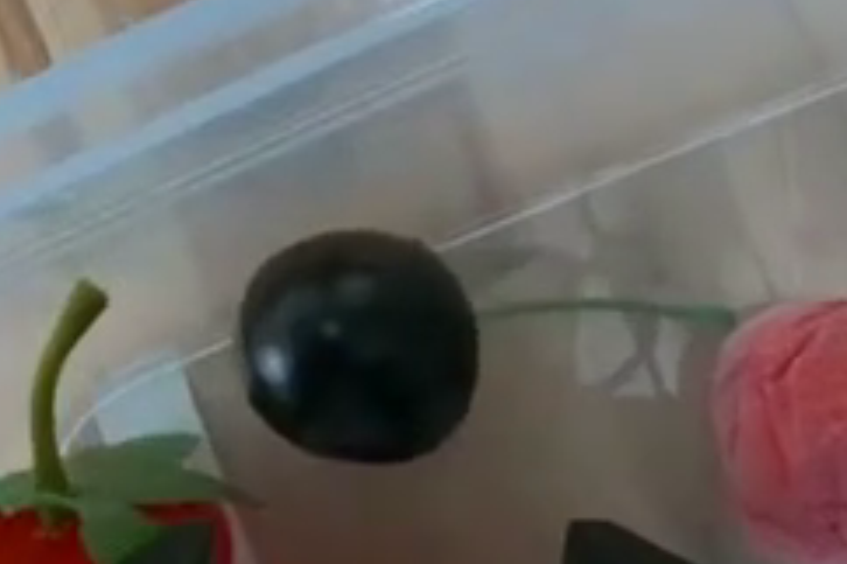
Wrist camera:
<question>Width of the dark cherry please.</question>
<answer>Just about 2.6 cm.</answer>
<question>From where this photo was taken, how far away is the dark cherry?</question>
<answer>Approximately 11.9 cm.</answer>
